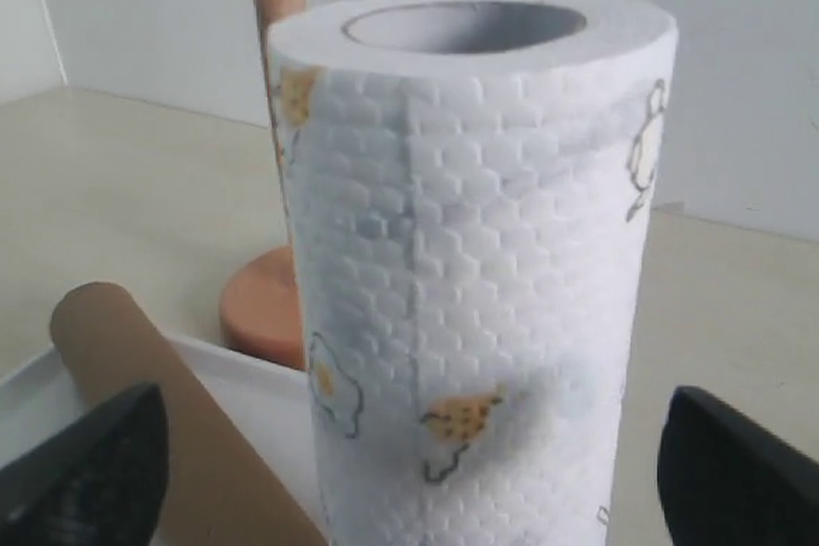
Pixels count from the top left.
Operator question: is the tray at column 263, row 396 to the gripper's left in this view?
yes
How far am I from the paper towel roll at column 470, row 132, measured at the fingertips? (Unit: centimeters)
Looks like 5.2 cm.
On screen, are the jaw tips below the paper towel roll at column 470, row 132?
Yes.
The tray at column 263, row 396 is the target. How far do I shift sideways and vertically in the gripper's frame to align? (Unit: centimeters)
Go 8.9 cm left and 14.8 cm down.
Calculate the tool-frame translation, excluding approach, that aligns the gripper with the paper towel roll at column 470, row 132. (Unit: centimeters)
You'd move 0.9 cm right and 5.0 cm up.
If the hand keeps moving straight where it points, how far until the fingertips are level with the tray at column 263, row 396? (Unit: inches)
Around 9.7 in forward.
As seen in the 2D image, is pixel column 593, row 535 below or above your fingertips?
Pixel column 593, row 535 appears below the fingertips in the 2D image.
